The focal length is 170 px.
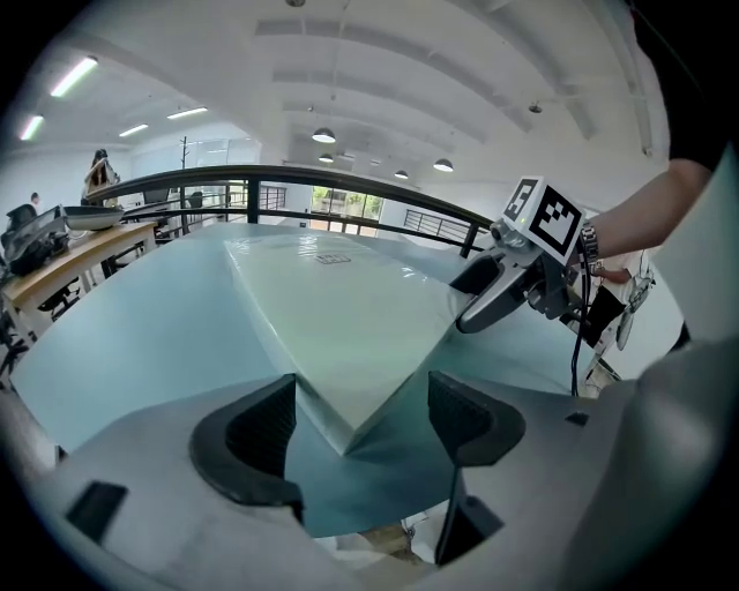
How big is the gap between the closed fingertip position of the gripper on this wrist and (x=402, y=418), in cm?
7.3

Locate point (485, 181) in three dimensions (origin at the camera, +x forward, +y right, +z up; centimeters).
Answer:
(393.8, 345.6, 315.1)

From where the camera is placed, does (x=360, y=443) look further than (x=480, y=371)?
No

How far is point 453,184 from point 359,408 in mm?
6923

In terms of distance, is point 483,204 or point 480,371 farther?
point 483,204

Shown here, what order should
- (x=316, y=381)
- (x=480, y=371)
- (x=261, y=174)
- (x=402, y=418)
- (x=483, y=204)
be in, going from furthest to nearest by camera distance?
1. (x=483, y=204)
2. (x=261, y=174)
3. (x=480, y=371)
4. (x=402, y=418)
5. (x=316, y=381)

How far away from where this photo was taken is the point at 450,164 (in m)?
3.683

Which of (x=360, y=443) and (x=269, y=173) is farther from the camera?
(x=269, y=173)

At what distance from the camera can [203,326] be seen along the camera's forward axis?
16.2 cm

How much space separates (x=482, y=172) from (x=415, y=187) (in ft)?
10.077

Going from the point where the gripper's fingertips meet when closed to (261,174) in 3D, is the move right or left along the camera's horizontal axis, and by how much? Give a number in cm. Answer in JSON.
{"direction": "left", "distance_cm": 52.7}

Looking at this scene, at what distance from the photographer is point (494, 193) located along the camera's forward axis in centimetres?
379.6

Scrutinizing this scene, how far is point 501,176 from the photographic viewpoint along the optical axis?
342.4 centimetres

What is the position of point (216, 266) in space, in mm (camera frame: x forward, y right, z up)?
(289, -301, 51)

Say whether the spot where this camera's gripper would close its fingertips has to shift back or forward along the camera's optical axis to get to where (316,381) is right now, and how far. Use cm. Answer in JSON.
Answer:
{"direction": "back", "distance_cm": 3.2}

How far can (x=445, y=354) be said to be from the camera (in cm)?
20.9

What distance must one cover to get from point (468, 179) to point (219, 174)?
6.249 m

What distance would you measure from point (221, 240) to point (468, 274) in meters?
0.615

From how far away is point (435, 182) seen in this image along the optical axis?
5.811m

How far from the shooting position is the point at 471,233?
1.125 m

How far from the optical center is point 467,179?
4501 millimetres

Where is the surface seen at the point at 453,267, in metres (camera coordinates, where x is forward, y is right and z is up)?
(0.661, 0.358, 0.098)

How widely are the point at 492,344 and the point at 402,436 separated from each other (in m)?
0.226

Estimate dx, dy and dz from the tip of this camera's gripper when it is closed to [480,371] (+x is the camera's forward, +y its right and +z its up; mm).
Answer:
(83, 144, -52)

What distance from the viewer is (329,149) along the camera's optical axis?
510.7 centimetres

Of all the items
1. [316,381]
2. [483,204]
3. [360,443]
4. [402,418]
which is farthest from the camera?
[483,204]

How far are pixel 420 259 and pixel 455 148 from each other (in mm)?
6433
